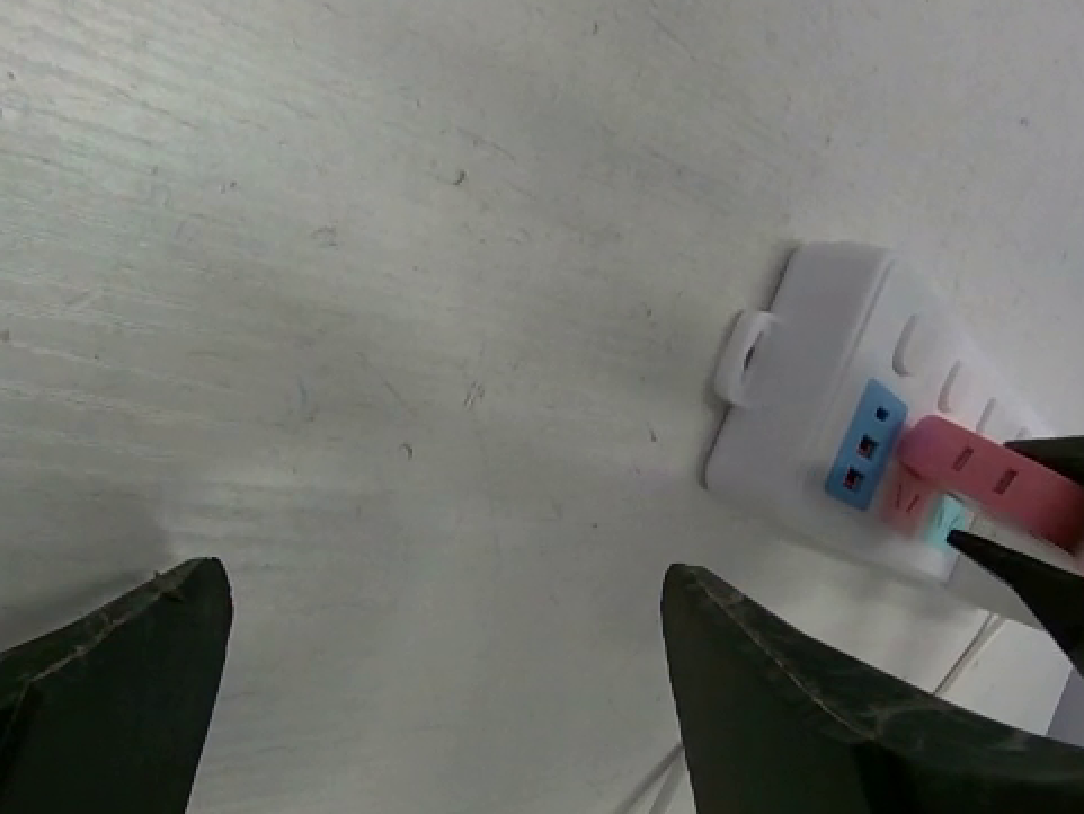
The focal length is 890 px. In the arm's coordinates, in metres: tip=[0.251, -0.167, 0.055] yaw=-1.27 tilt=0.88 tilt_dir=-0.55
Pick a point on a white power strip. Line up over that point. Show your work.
White power strip: at (855, 330)
Spot straight below the gripper: (320, 521)
Offset right in the image: about 0.144 m
Offset up in the image: about 0.025 m
Image right, in the arm's axes = (cos(yaw), sin(yaw)) = (cos(-1.27), sin(-1.27)) = (0.296, -0.955)
Image up, in the arm's axes = (-sin(yaw), cos(yaw)) = (0.955, 0.296)
Move = offset right * image right + offset up * image up = 0.144 * (0.296, -0.955) + 0.025 * (0.955, 0.296) = (0.066, -0.130) m
Goal = tip + move = (0.251, -0.167) + (0.066, -0.130) = (0.317, -0.297) m
Distance to move = sqrt(0.066^2 + (-0.130)^2) = 0.146 m
Lined up before moving (within 0.02 m)? 0.146 >= 0.02, so no
